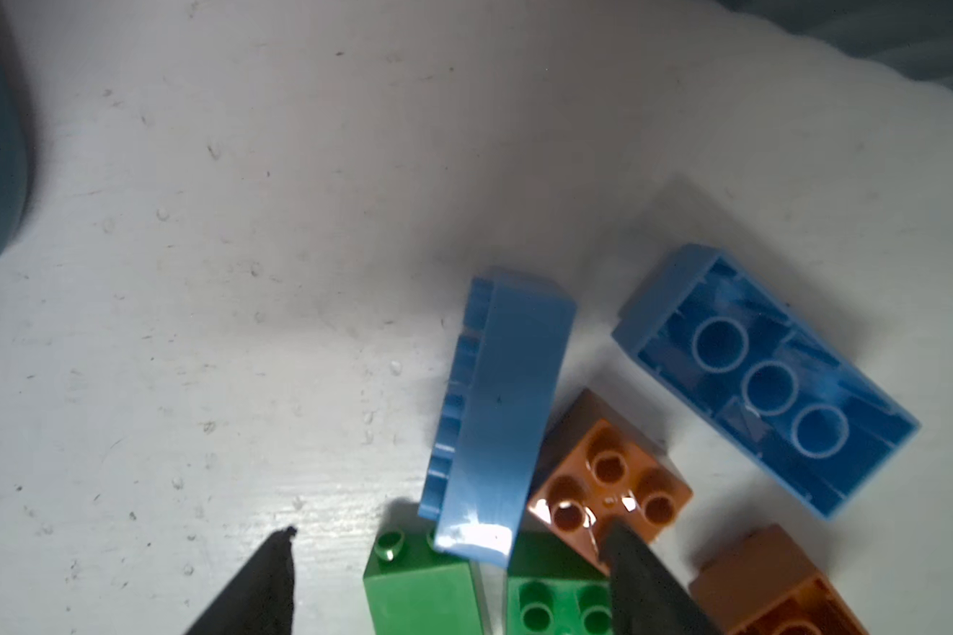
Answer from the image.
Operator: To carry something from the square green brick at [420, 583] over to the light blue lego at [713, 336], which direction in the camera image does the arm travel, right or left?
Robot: Right
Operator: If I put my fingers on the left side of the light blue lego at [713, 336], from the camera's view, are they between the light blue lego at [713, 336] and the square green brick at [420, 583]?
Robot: Yes
